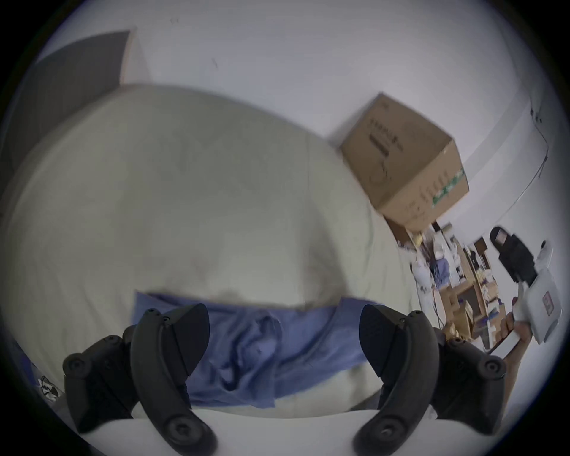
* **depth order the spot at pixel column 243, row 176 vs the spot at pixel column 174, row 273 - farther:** spot at pixel column 243, row 176
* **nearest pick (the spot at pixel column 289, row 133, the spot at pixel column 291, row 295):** spot at pixel column 291, row 295
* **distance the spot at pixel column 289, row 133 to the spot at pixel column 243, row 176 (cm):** 48.8
